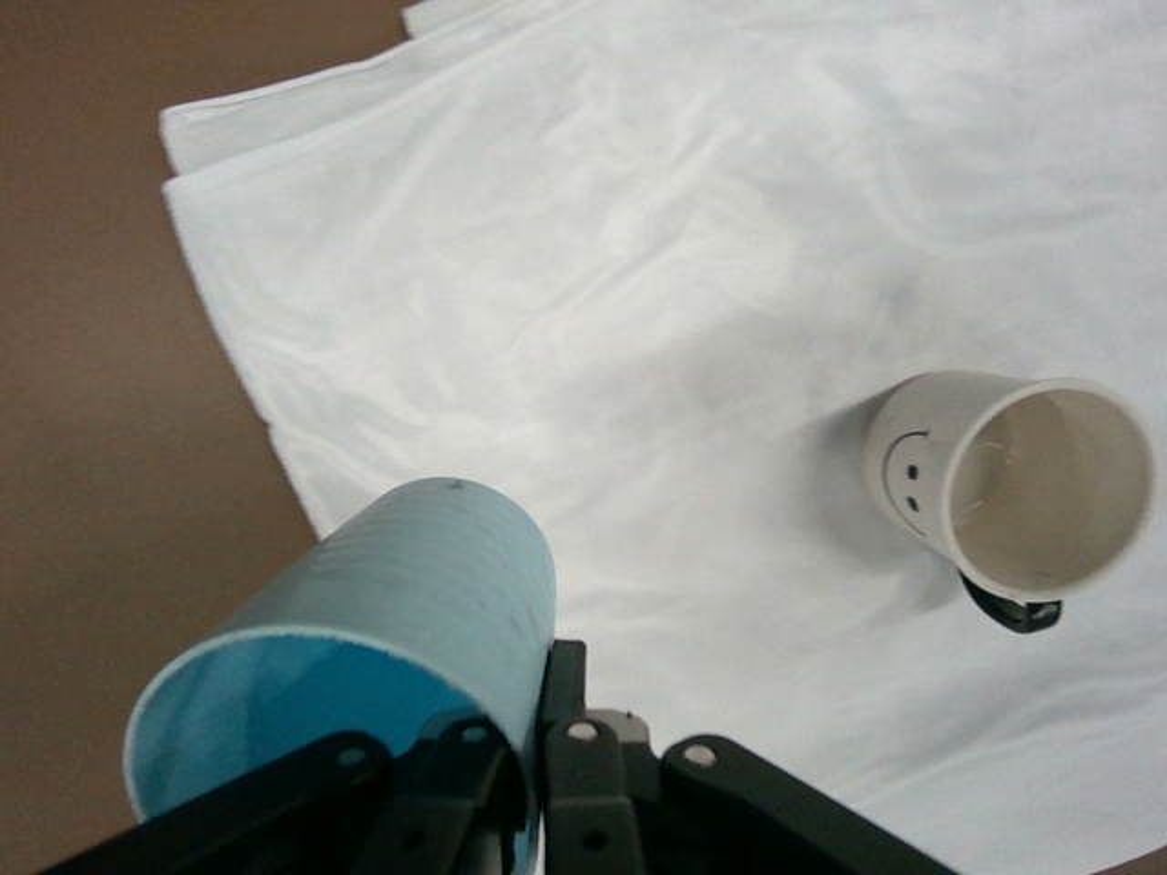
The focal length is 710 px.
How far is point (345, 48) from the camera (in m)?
0.314
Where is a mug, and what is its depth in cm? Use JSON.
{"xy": [1012, 482], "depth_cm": 35.4}
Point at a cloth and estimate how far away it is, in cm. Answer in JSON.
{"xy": [602, 310], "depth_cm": 34.1}
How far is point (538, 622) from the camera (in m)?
0.148
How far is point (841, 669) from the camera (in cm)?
39.3
